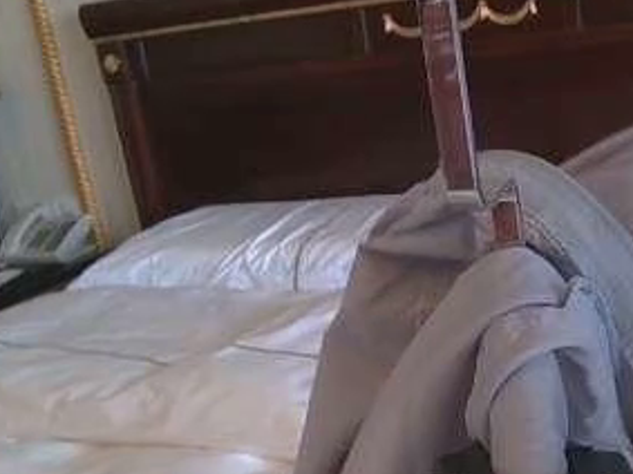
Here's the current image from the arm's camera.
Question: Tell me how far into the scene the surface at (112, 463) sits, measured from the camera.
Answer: Approximately 111.2 centimeters.

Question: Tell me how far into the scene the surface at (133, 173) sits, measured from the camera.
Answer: Approximately 239.2 centimeters.

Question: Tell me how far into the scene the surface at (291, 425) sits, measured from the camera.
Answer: Approximately 105.7 centimeters.

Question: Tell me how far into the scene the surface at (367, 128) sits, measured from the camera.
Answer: Approximately 205.5 centimeters.

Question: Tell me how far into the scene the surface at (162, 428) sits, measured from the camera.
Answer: Approximately 115.0 centimeters.

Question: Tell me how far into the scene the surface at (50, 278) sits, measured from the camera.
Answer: Approximately 219.8 centimeters.

